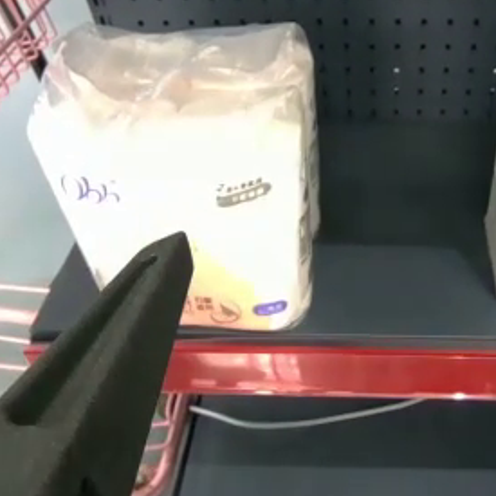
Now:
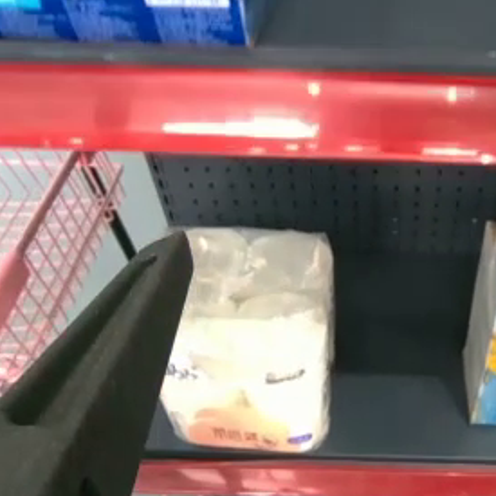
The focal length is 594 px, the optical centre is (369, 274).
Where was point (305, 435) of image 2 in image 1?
[278, 303]
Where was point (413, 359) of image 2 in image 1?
[422, 228]
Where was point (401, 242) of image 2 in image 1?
[404, 105]
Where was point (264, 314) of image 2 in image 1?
[214, 112]
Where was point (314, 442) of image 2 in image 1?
[291, 317]
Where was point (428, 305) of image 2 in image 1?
[439, 172]
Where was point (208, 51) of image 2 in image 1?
out of view
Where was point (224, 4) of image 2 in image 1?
out of view
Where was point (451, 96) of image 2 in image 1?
out of view
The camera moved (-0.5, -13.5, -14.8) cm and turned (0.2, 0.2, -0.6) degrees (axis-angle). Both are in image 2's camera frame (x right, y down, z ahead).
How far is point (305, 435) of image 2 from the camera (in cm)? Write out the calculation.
In image 1: (278, 303)
Lens distortion: small
With the camera's turn undone = (278, 303) rotated by (-0.2, -0.2, 0.6) degrees = (276, 304)
Parallax in y = 304 - 435 = -131 px
Pixels from centre = 304 - 274 = 30 px
Depth = (focal length * move down - pixels from centre * move ahead) / parallax = (594 * (-13.5) - 30 * (-14.8)) / (-131) = (-8019 - (-444)) / (-131) = -7575 / (-131) = 57.8 cm
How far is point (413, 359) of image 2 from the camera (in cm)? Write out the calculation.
In image 1: (422, 228)
Lens distortion: small
With the camera's turn undone = (422, 228) rotated by (-0.2, -0.2, 0.6) degrees = (420, 231)
Parallax in y = 231 - 359 = -128 px
Pixels from centre = 231 - 274 = -43 px
Depth = (focal length * move down - pixels from centre * move ahead) / parallax = (594 * (-13.5) - (-43) * (-14.8)) / (-128) = (-8019 - 636.4) / (-128) = -8655.4 / (-128) = 67.6 cm
